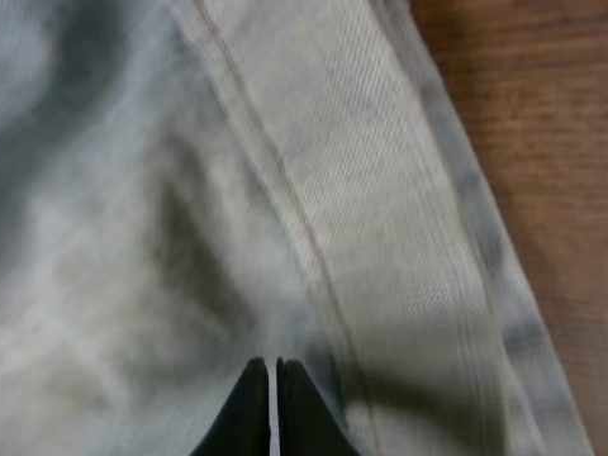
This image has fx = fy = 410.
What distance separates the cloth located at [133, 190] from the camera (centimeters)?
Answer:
10.8 centimeters
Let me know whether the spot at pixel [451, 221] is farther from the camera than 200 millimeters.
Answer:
No
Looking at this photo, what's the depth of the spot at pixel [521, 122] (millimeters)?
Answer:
77 millimeters
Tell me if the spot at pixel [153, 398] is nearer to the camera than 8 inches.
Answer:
Yes
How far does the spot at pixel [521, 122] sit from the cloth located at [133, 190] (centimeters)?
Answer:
9.1 centimeters
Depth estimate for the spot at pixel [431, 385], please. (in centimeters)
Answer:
9.5 centimeters
